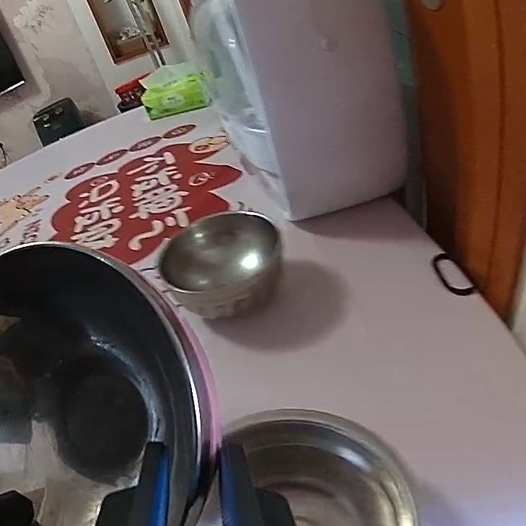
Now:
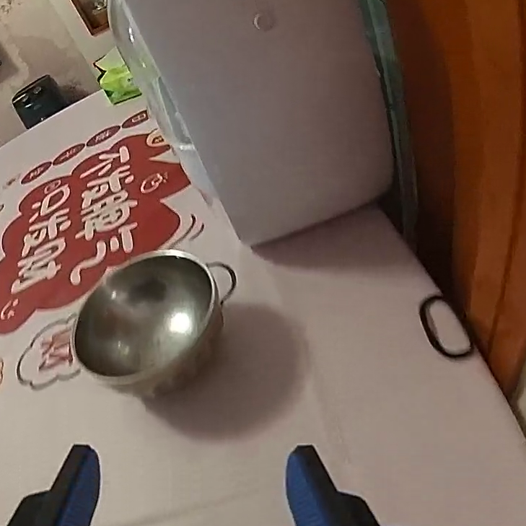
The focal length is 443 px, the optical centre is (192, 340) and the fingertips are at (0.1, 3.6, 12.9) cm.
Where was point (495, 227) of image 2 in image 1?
[484, 208]
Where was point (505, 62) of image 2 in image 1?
[490, 93]
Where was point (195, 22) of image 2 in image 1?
[284, 39]
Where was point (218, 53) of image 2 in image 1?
[297, 64]
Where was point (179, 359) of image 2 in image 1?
[254, 280]
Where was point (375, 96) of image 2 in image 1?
[399, 110]
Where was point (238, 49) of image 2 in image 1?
[310, 63]
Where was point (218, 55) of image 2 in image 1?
[296, 65]
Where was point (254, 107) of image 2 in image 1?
[316, 107]
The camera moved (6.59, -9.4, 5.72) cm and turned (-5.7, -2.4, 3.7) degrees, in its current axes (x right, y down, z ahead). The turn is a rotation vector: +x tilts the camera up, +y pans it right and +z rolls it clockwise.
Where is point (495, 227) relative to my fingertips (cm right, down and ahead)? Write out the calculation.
Same point in image 1: (484, 208)
Lens distortion: too large to triangulate
Depth by eye ≈ 17.9 cm
Right of the camera ≈ 15.2 cm
Down from the camera ≈ -5.7 cm
Offset = (right, down, depth) - fingertips = (15.2, -5.7, 17.9) - (0.1, 3.6, 12.9) = (15.1, -9.3, 5.0) cm
Would the fingertips close on that exact spot? no
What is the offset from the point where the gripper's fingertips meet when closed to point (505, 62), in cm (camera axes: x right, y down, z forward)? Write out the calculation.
Same point in image 1: (490, 93)
Lens distortion: too large to triangulate
Depth by eye ≈ 11.1 cm
Right of the camera ≈ 11.9 cm
Down from the camera ≈ -10.6 cm
Offset = (right, down, depth) - fingertips = (11.9, -10.6, 11.1) - (0.1, 3.6, 12.9) = (11.8, -14.2, -1.8) cm
Would the fingertips close on that exact spot? no
